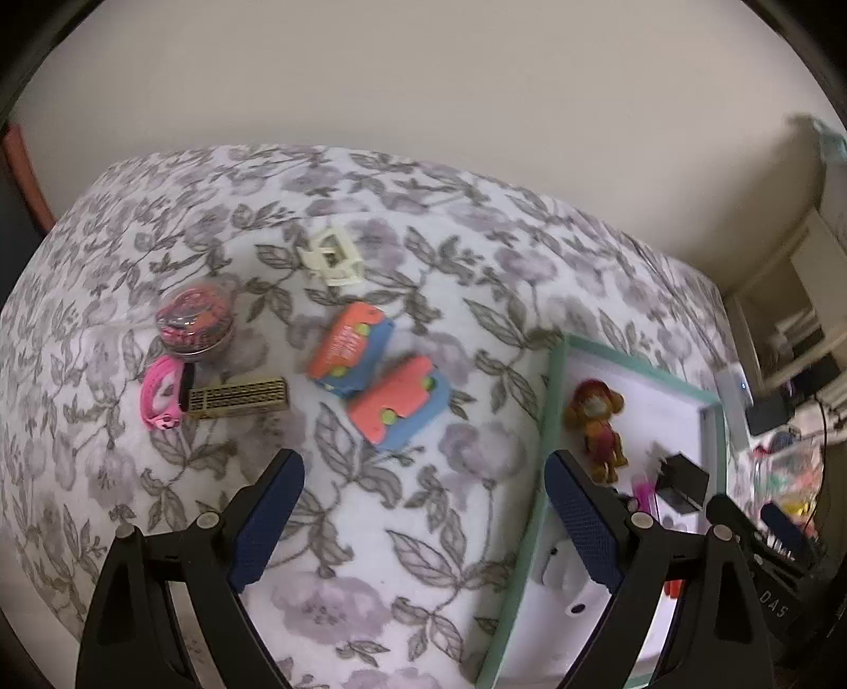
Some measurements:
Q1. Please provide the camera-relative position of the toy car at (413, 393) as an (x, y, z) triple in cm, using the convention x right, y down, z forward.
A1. (-0.6, 2.0, 21.8)

